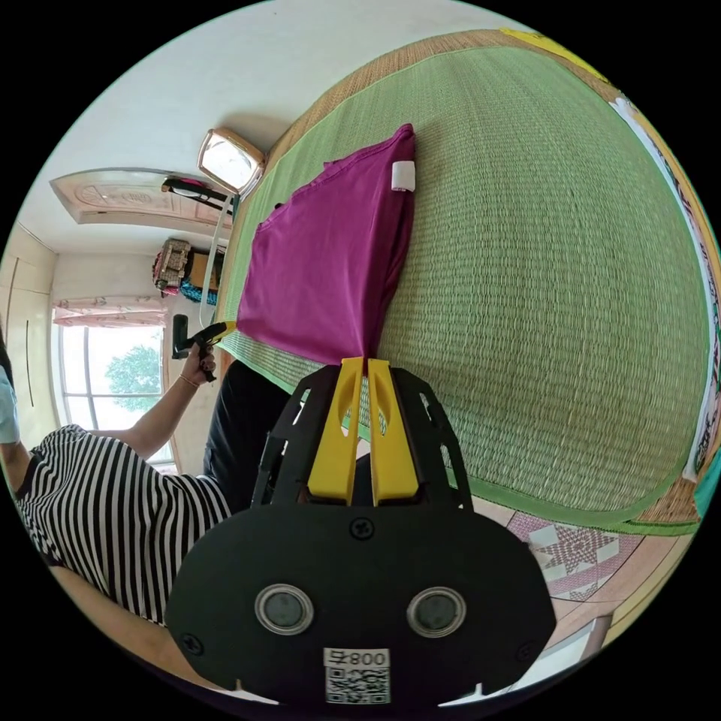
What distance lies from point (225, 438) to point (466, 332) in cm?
48.9

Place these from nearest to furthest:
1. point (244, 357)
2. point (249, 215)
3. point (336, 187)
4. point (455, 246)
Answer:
point (455, 246), point (336, 187), point (244, 357), point (249, 215)

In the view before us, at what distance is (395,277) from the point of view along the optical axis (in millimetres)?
168

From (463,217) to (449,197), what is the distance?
0.028 meters

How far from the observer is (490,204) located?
0.360 feet

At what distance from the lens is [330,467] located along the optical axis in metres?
0.065

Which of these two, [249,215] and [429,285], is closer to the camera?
[429,285]

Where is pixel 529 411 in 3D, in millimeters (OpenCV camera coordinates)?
(99, 28, 100)

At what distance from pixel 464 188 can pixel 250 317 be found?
1.375 ft

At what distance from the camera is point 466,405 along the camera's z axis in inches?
5.01

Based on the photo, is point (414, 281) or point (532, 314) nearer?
point (532, 314)

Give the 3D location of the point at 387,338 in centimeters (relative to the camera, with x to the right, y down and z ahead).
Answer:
(2.1, -2.3, 17.8)

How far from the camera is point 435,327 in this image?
0.147 metres

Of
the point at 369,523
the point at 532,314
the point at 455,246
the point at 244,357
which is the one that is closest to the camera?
the point at 369,523

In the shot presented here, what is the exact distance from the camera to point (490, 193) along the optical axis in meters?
0.108

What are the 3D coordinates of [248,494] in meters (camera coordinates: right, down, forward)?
(-0.235, 0.266, 0.349)

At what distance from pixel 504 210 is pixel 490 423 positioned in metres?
0.147

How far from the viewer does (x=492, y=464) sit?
4.38 inches

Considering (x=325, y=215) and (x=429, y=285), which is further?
(x=325, y=215)

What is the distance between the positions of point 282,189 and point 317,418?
0.571 metres

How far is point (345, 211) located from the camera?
0.685 feet

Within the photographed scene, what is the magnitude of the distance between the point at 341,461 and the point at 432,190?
0.698 ft

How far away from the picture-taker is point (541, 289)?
95 mm
